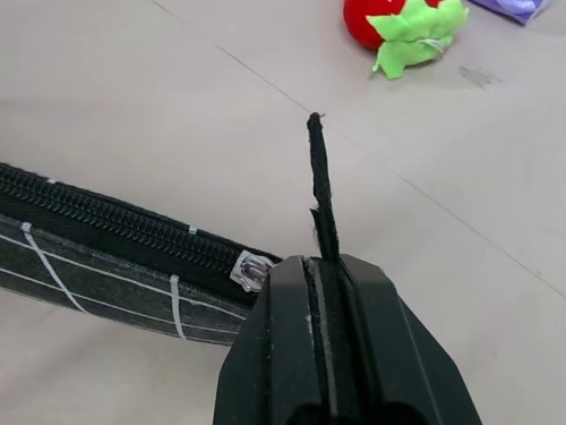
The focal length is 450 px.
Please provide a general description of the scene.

A dark fabric item with white grid lines and a black zipper lies on a pale surface, with the dark gripper in the foreground. A soft red and green object sits near the top, and part of a purple item is visible in the upper right corner.

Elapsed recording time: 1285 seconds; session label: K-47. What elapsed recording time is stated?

The stated elapsed recording time is 1285 seconds.

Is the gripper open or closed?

The gripper is closed on a thin black strip.

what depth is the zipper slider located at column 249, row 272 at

approximately 4.3in

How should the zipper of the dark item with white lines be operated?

Pull gently along the zipper's track.

